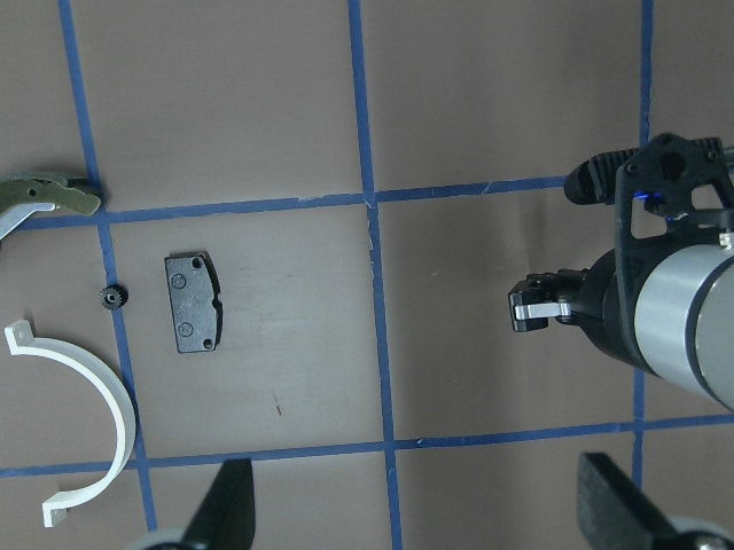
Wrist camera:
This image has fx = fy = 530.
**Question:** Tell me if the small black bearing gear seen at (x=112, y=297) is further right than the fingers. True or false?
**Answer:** false

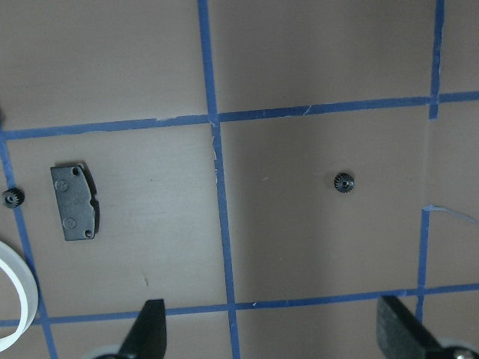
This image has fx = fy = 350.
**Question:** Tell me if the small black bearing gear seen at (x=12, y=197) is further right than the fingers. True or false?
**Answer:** false

